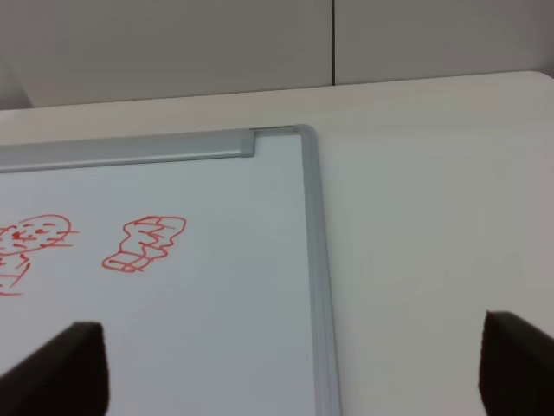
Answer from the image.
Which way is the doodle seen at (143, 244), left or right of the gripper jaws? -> left
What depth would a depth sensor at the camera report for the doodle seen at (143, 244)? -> 50.3 centimetres
